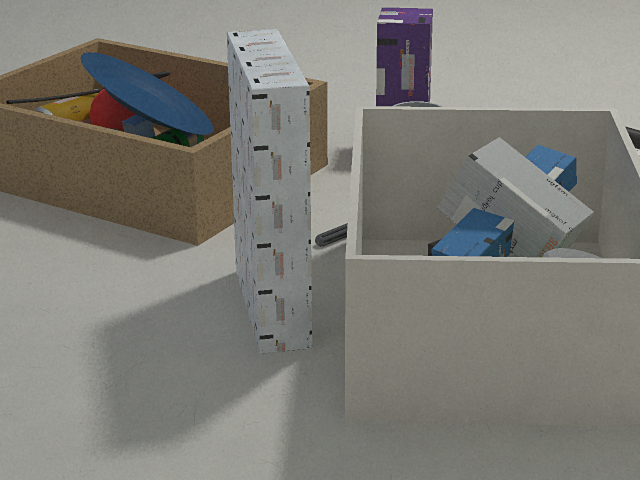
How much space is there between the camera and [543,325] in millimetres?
1178

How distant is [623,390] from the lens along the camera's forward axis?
1.20 metres

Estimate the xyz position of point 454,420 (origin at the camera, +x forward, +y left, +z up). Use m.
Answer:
(1.226, -0.126, -0.169)

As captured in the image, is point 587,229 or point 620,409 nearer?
point 620,409

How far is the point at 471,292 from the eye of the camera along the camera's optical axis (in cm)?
116.7

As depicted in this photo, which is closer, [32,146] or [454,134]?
[454,134]

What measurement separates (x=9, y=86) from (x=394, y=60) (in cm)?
52.7

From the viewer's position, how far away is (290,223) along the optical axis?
1.29 meters

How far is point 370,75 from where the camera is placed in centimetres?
215.7

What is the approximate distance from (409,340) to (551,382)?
0.451 feet

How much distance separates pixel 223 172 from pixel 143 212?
11.1 centimetres

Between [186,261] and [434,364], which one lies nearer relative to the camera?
[434,364]

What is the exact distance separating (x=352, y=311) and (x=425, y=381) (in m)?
0.10

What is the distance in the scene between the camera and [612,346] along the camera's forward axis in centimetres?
118.4

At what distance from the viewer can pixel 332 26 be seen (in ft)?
7.93

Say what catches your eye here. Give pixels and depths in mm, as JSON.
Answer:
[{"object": "box", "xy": [516, 199], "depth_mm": 1299}, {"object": "cube", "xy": [138, 126], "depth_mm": 1675}]

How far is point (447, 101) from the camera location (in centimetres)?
203.9

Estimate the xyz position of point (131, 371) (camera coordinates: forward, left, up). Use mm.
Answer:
(1316, 189, -132)
